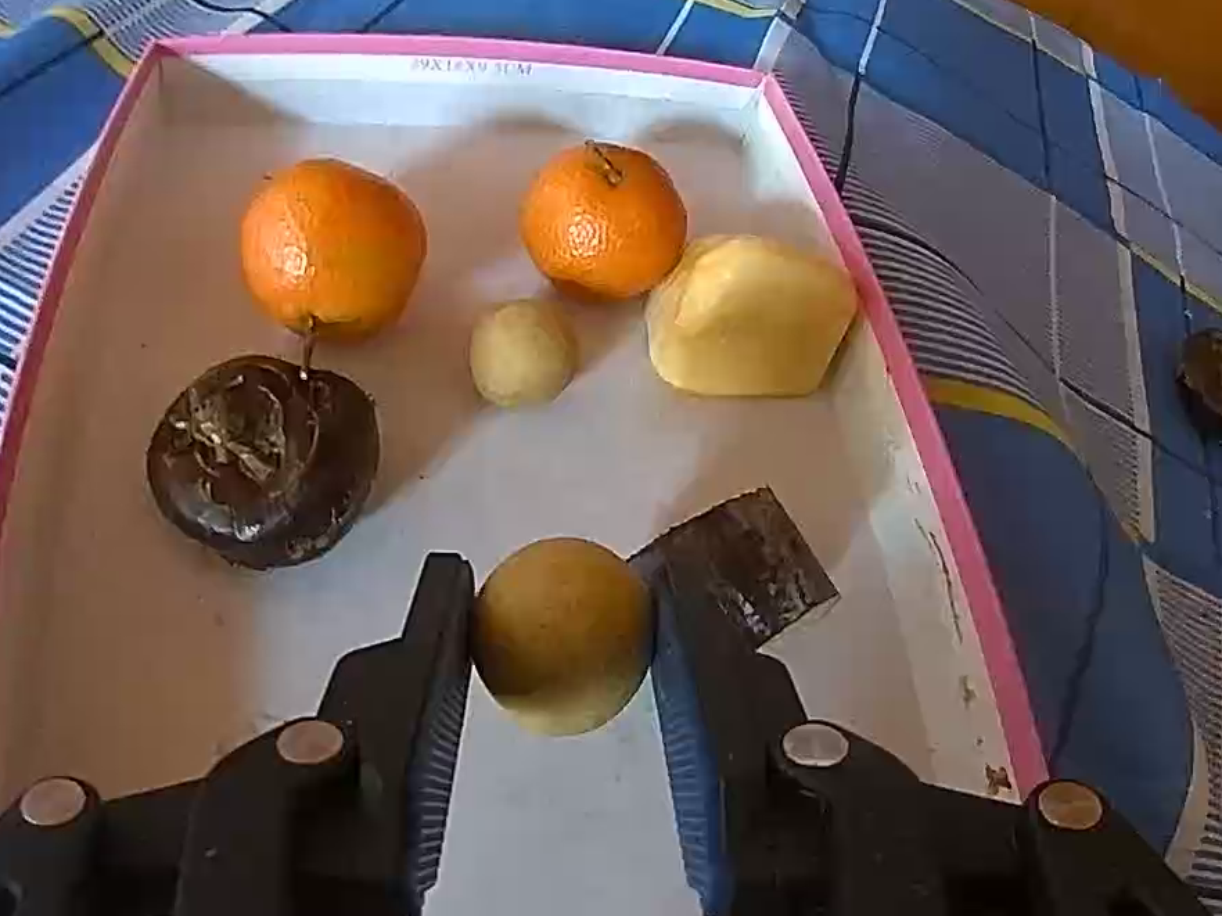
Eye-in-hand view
Tallying items from right to left across the image, does the dark brown fruit at column 262, row 462 get tallied before the small tan fruit at column 523, row 351?
a) no b) yes
a)
If the dark brown fruit at column 262, row 462 were stacked directly on top of the small tan fruit at column 523, row 351, which way would the dark brown fruit at column 262, row 462 have to shift sideways in the image: left or right?
a) right b) left
a)
